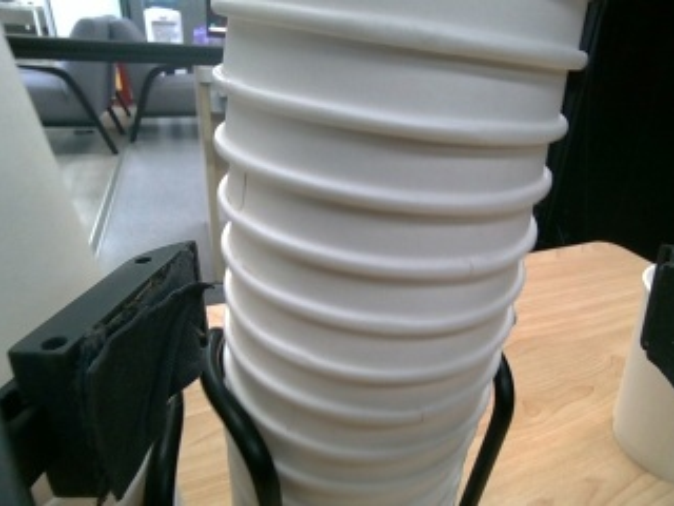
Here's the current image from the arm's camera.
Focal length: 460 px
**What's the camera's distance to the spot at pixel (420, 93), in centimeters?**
approximately 7.9 cm

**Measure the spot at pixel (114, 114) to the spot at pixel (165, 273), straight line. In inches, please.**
approximately 147.6 in

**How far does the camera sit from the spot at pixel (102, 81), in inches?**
approximately 118.4 in

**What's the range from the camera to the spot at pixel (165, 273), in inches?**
approximately 3.4 in

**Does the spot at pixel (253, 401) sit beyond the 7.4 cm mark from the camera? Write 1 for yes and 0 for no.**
1

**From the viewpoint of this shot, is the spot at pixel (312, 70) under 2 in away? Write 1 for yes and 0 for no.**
0

